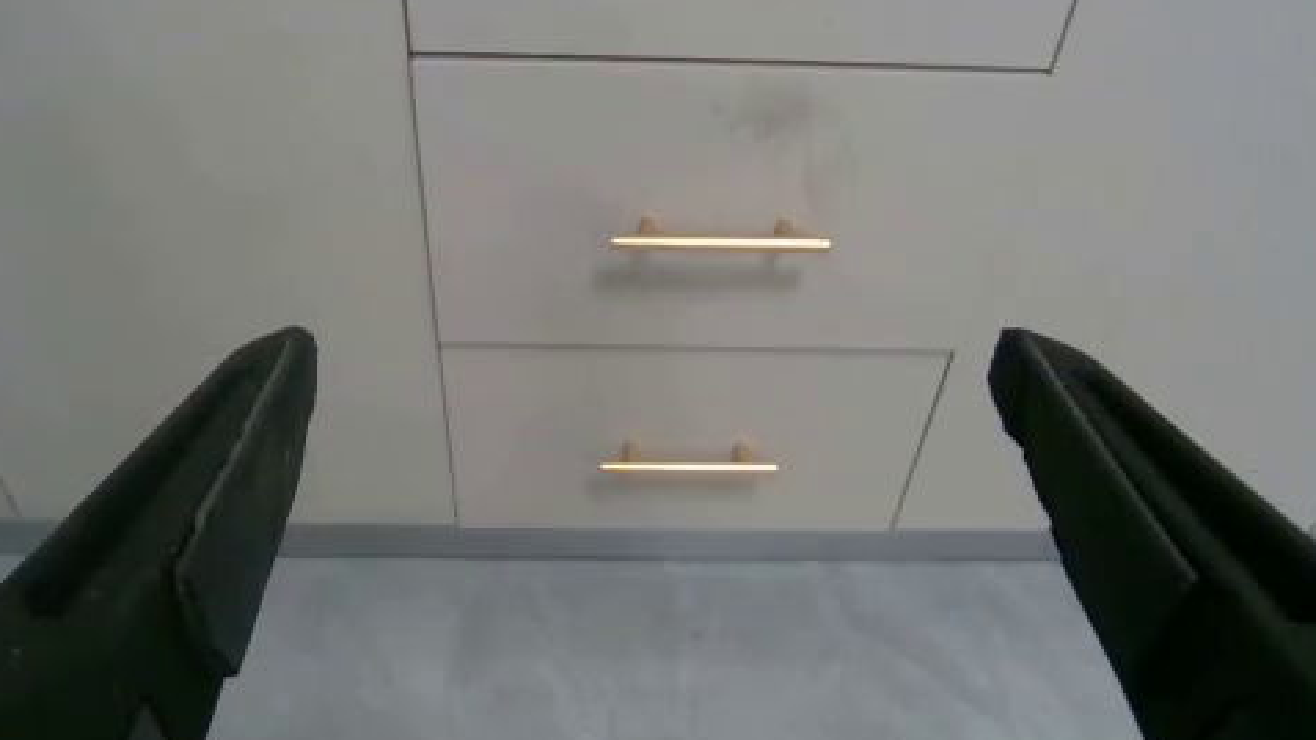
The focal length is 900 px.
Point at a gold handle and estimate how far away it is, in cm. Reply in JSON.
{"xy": [631, 466], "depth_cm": 81.4}
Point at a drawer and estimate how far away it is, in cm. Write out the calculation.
Location: (552, 405)
Edges: (452, 437), (917, 441)
Span in pixels = sqrt((917 - 452)**2 + (441 - 437)**2) = 465 px
Actual span ~ 42.7 cm
Depth = focal length * actual span / span in pixels = 900 * 42.7 / 465 = 82.6 cm
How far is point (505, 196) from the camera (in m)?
0.65
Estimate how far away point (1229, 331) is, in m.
0.76
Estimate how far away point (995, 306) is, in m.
0.73
